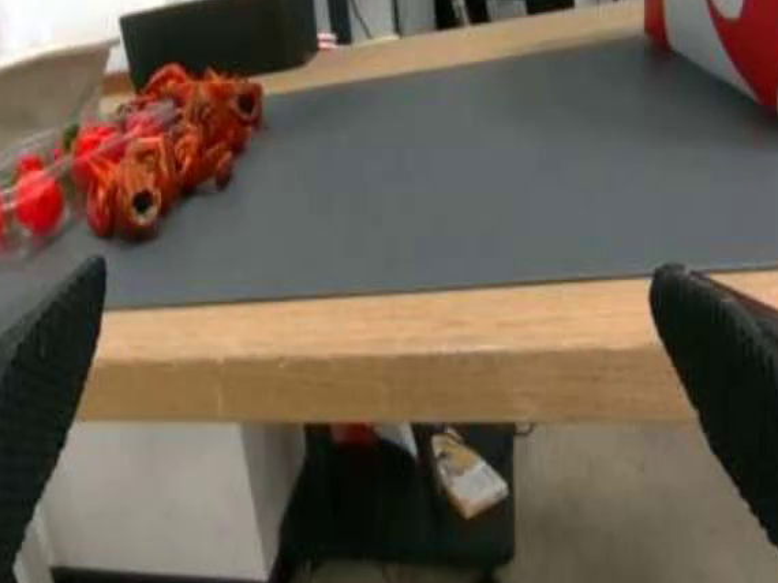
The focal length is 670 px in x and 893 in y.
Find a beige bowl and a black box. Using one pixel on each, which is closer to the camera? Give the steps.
Beige bowl: pixel (18, 97), depth ≈ 60.9 cm
Black box: pixel (213, 29), depth ≈ 80.7 cm
Comparison: 60.9 < 80.7
Closer: beige bowl
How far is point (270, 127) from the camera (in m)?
0.539
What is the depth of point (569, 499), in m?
1.293
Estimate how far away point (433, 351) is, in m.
0.218
